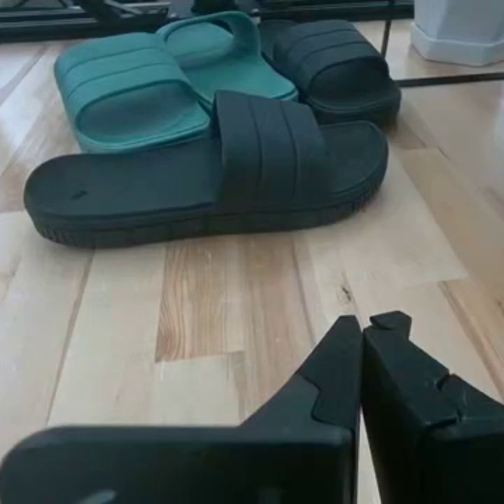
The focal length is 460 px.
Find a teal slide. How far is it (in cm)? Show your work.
Location: (135, 111)
Edge pixels: (65, 106), (186, 79)
Size in pixels = sqrt((186 - 65)**2 + (106 - 79)**2) = 124 px
Real size ~ 9.4 cm
Depth = focal length * real size / size in pixels = 460 * 9.4 / 124 = 34.9 cm
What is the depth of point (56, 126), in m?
0.41
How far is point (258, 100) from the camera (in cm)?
31.0
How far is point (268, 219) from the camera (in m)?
0.29
